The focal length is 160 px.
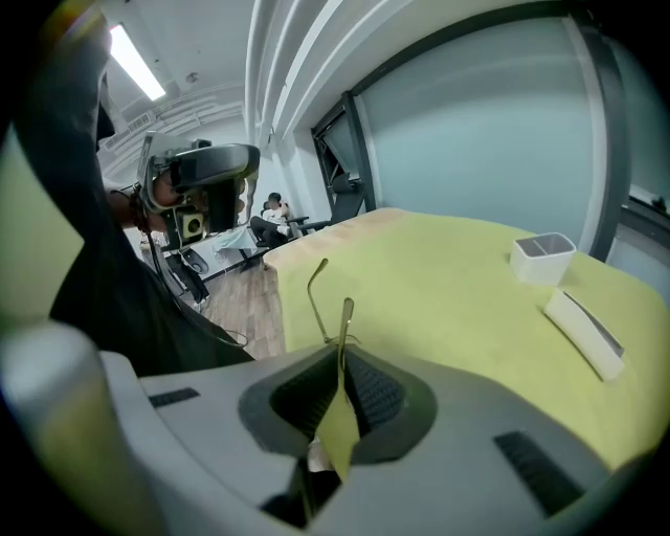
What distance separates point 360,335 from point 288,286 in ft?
0.81

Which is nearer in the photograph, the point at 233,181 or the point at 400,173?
the point at 233,181

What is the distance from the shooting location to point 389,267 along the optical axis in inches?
14.74

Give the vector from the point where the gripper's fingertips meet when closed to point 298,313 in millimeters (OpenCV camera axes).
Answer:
(-75, 46, 198)

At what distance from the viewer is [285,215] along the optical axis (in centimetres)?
220.0

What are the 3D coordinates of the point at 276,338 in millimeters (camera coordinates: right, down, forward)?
(-496, 589, 1133)

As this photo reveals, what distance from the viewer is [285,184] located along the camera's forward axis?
229.2 cm

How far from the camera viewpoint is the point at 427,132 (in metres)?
0.75

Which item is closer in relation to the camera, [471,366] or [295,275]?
[471,366]

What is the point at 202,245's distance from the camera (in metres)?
2.16

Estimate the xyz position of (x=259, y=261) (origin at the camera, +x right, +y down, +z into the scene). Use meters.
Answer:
(-1.429, -0.057, 2.624)

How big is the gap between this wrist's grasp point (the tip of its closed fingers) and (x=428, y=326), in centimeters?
18.3

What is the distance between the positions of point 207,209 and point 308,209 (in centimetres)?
223.5

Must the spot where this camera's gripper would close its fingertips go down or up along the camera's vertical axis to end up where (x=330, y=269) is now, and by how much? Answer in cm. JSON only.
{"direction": "up", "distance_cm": 3.9}

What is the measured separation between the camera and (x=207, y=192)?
14.4 cm

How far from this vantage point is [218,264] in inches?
93.39

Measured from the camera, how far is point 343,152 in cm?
169.3

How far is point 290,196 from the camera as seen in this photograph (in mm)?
2365

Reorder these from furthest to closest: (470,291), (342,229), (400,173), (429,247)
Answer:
(400,173), (342,229), (429,247), (470,291)

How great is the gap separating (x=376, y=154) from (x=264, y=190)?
201.7cm

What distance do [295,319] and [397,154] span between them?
1.32 metres

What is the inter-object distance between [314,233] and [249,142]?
7.458 feet

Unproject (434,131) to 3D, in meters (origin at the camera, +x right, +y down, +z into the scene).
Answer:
(0.586, -0.818, 0.706)

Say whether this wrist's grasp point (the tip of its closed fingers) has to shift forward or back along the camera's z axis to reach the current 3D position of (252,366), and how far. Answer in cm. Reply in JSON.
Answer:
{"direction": "back", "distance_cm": 4.6}

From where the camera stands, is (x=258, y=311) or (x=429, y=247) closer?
(x=429, y=247)

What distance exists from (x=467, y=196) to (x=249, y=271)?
2.78 metres

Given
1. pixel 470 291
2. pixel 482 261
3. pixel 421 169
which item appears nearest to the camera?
pixel 470 291
